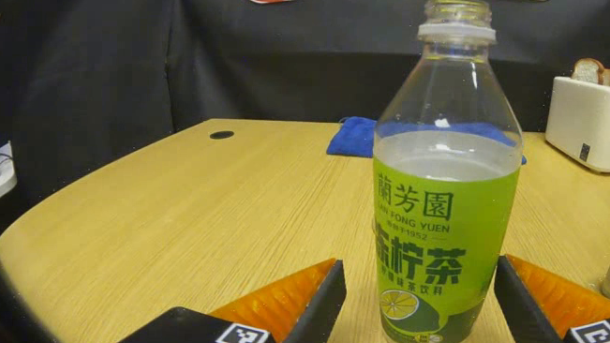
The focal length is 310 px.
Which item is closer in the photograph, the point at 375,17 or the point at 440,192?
the point at 440,192

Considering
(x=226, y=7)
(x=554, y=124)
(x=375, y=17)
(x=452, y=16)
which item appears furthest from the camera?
(x=226, y=7)

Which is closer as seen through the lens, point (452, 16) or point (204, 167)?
point (452, 16)

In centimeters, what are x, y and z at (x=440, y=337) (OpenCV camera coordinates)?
(5.9, 10.1, 12.2)

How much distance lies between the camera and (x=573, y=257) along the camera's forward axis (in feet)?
0.56

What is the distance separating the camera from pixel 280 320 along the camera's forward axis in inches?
3.99

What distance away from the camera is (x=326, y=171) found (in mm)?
432

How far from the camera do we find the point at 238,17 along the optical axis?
0.68 m

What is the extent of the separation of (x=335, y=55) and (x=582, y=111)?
50.7cm

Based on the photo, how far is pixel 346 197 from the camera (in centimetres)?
35.3

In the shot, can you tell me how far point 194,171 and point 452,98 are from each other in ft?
1.46

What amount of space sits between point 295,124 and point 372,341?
0.60 m

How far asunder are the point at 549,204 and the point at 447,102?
296 millimetres

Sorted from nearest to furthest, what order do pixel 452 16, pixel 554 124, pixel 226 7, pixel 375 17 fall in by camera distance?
1. pixel 452 16
2. pixel 554 124
3. pixel 375 17
4. pixel 226 7

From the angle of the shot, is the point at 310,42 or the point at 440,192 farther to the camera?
the point at 310,42

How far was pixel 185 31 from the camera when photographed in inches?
29.98

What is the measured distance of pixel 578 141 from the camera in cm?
32.7

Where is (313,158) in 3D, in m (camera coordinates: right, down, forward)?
(0.013, -0.023, 0.488)

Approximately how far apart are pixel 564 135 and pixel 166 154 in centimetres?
75.0

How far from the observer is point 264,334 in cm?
8.5

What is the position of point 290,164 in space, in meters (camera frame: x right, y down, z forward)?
(-0.024, -0.012, 0.470)

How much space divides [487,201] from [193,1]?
946mm

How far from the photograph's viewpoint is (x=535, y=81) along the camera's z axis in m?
0.44
